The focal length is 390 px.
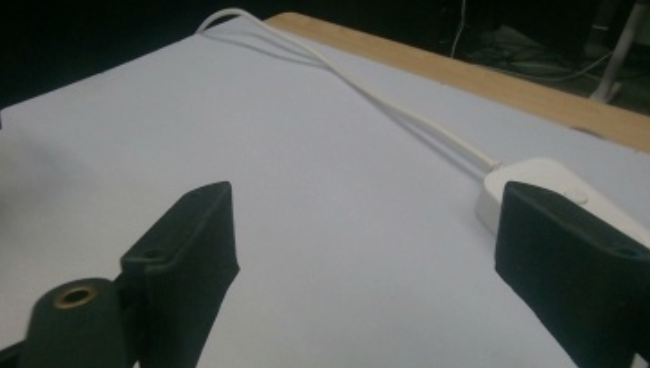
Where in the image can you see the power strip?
(553,185)

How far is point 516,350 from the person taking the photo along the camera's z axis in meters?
0.228

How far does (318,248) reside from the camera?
0.955ft

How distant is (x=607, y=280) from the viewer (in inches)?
2.61

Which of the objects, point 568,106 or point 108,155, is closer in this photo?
point 108,155

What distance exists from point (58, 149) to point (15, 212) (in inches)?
3.52

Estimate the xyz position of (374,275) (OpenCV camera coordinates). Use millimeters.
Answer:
(34, 63, 271)

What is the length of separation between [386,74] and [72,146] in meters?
0.360

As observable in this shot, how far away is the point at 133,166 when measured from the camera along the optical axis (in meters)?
0.381

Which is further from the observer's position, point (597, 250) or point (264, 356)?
point (264, 356)

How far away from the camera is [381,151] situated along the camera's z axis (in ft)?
1.202

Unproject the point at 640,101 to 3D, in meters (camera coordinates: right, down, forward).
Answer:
(1.210, -0.318, 1.492)

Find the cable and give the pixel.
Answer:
[374, 92]

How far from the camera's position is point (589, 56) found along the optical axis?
164.4cm

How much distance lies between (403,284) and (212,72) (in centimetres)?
38.5

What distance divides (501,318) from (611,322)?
0.194 m

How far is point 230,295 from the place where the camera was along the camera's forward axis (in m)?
0.268

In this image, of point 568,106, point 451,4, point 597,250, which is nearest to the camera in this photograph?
point 597,250

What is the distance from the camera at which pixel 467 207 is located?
30.9 cm
